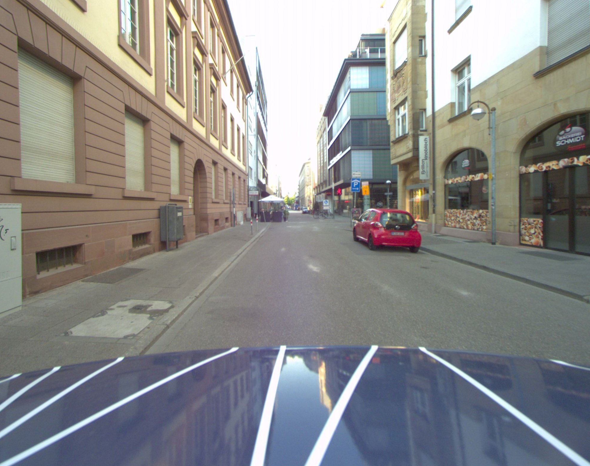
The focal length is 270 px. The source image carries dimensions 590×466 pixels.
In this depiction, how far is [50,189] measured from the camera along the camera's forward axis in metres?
4.72

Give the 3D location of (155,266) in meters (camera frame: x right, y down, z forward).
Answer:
(-3.76, 0.86, 7.16)

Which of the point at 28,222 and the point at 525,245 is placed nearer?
the point at 28,222

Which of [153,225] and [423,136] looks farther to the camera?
[423,136]

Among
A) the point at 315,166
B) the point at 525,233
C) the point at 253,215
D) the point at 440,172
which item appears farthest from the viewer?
the point at 315,166

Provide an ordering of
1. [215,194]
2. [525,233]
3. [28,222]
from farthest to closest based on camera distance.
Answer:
[215,194] > [525,233] > [28,222]

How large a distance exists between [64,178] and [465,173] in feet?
50.2

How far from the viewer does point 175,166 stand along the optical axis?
397 inches

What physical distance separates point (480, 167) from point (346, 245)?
26.6 ft

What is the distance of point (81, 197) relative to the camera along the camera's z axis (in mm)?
5105

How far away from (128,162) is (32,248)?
12.0 ft

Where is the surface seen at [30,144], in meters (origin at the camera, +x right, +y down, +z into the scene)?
(-4.52, -1.51, 4.28)

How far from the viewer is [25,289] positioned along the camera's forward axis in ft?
13.4

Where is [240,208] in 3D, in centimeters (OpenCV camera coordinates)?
(-482, -216, 2321)

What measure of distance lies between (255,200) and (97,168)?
2830 cm

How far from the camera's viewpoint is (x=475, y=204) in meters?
12.5

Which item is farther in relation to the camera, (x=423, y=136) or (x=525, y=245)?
(x=423, y=136)

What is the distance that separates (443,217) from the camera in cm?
1298

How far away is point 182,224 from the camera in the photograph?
10041 millimetres

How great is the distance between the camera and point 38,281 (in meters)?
4.49

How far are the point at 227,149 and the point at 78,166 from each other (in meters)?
13.7

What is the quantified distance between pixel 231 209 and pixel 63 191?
14799 millimetres

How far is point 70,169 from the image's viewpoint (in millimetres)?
5077
